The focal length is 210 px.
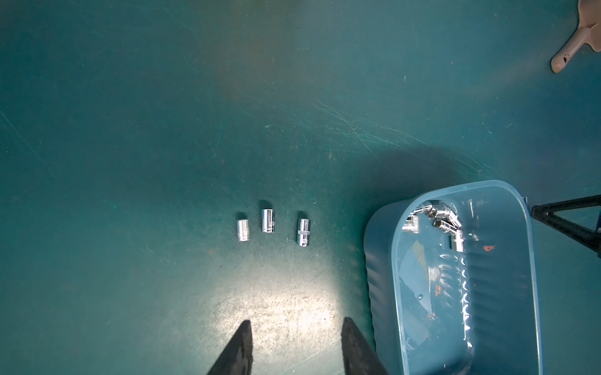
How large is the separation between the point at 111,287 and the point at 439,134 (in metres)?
0.365

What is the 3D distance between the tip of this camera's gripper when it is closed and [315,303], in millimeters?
135

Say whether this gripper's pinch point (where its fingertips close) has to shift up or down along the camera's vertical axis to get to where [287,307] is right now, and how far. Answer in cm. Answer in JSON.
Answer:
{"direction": "down", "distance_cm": 5.5}

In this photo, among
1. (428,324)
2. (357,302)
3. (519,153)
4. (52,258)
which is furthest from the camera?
(519,153)

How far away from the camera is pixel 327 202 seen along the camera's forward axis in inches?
8.66

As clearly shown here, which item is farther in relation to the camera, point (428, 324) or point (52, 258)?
point (428, 324)

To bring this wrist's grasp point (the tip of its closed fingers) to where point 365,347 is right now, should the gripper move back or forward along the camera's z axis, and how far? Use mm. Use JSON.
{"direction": "back", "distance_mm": 22}

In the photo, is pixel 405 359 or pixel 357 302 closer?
pixel 405 359

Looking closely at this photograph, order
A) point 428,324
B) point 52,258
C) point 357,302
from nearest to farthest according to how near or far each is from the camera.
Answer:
1. point 52,258
2. point 357,302
3. point 428,324

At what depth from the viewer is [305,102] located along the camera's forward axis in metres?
0.213

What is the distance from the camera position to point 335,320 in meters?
0.224

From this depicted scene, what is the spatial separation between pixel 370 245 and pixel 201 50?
0.232m

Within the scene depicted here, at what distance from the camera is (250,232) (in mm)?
201

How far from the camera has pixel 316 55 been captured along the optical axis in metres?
0.216

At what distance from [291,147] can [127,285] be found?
0.183 metres

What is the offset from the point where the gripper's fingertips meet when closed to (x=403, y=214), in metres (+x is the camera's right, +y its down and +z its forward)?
(0.086, -0.036, 0.075)

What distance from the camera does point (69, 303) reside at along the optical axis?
0.552 feet

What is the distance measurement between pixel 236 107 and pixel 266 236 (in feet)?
0.390

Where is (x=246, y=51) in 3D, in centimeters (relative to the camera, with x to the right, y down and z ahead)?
(-4.9, -12.8, 19.9)

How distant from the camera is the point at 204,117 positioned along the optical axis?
0.191 metres

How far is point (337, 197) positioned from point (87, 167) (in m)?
0.220

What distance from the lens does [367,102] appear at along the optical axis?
230mm

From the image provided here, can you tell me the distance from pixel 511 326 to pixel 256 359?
0.272 meters

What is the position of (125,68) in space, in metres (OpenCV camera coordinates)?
(-0.144, -0.100, 0.175)

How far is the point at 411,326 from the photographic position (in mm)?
247

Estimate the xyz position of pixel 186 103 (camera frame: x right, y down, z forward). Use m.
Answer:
(-0.099, -0.077, 0.187)

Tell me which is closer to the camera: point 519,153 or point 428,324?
point 428,324
